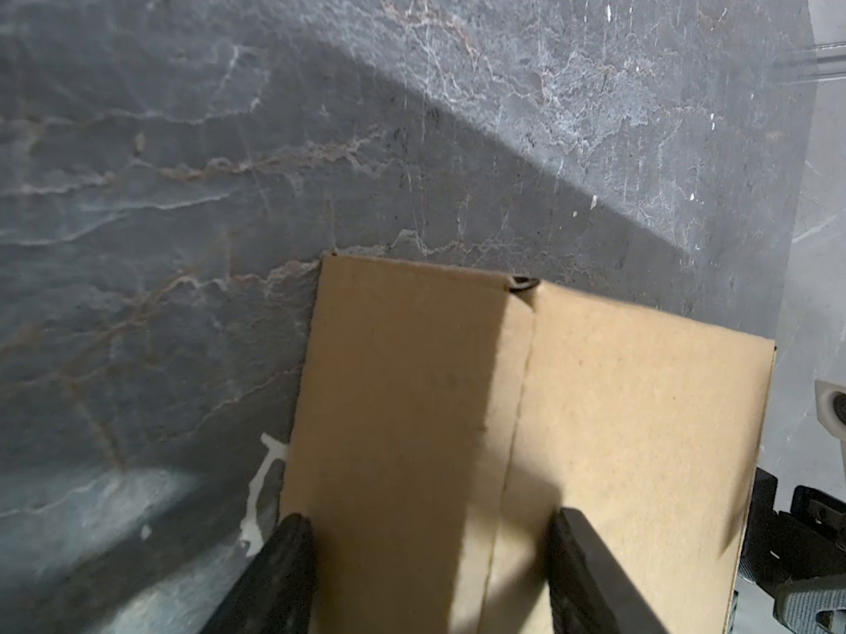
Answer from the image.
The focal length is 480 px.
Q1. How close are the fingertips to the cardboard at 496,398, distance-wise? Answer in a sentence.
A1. It's 0.041 metres.

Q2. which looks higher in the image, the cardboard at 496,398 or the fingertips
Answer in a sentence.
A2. The cardboard at 496,398 is higher in the image.

